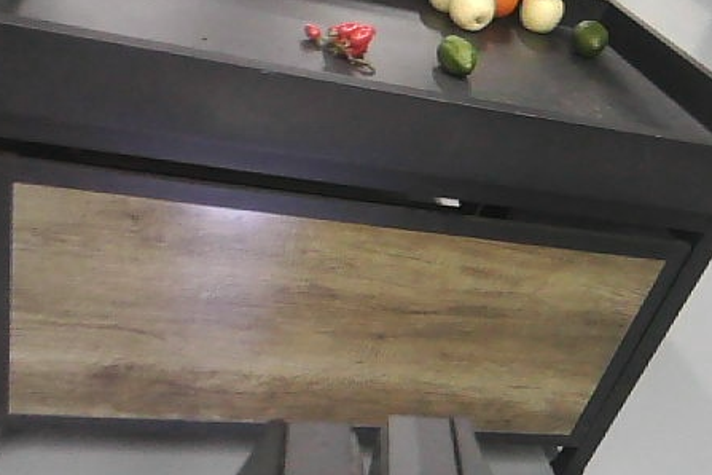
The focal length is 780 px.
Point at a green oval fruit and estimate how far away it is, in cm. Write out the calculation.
Pixel: (457, 56)
Edges: (437, 55), (477, 55)
Apparent span = 477 - 437 = 40 px
True span: about 6.0 cm
Distance from the camera = focal length * true span / apparent span = 780 * 6.0 / 40 = 117.0 cm
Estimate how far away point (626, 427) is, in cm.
168.0
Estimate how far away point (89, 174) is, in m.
0.952
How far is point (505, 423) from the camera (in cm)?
136.7
